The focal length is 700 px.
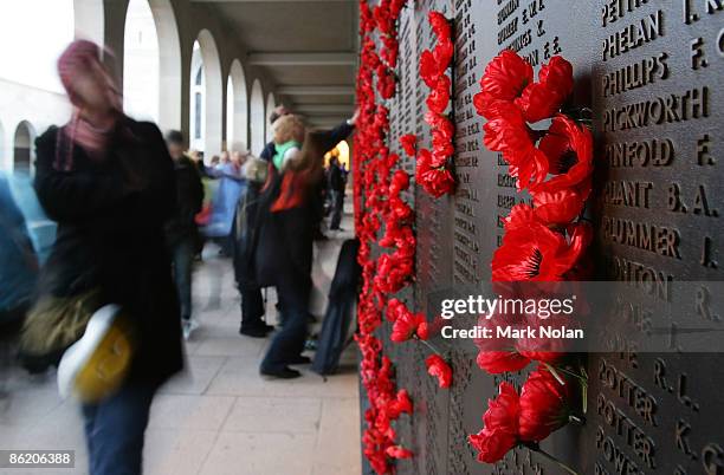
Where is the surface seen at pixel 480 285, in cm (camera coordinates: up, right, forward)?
(-9, 23, 138)

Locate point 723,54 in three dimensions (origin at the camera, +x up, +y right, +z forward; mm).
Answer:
(155, 306, 592)

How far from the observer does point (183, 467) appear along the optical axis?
3.44 metres

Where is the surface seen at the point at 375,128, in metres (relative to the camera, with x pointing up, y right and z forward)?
(0.60, 0.07, 3.82)

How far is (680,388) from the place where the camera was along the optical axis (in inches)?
26.0

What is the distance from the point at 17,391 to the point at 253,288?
261cm

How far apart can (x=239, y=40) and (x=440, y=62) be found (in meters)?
16.0

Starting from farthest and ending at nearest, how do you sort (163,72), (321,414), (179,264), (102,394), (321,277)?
(163,72)
(321,277)
(179,264)
(321,414)
(102,394)

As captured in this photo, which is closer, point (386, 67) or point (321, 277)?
point (386, 67)

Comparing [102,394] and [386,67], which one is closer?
[102,394]

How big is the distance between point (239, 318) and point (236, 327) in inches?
20.8

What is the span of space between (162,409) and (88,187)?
2462 mm

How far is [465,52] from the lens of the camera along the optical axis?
164 centimetres

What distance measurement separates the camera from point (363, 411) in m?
4.07

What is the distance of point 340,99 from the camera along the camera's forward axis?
28.6 metres

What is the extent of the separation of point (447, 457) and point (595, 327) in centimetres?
108

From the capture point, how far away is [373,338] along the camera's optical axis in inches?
152

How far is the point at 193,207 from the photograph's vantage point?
19.6 ft

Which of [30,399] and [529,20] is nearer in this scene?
[529,20]

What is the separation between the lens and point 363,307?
178 inches

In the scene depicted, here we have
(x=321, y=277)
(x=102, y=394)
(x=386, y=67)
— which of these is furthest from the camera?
(x=321, y=277)

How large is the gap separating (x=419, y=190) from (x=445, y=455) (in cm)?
99

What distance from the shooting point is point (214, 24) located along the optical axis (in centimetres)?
1423
